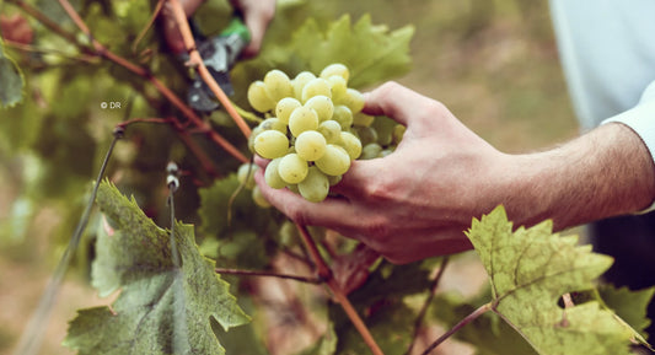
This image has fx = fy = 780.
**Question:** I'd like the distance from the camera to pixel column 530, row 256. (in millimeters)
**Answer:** About 461 millimeters

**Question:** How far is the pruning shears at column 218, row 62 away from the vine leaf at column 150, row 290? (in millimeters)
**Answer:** About 195 millimeters

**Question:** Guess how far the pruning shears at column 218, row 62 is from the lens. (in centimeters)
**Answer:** About 63 centimeters

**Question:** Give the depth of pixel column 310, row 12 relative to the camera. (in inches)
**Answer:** About 33 inches

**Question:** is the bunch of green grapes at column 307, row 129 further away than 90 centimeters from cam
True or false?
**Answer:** False

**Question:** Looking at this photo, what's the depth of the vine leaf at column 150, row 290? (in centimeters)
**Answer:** About 54 centimeters

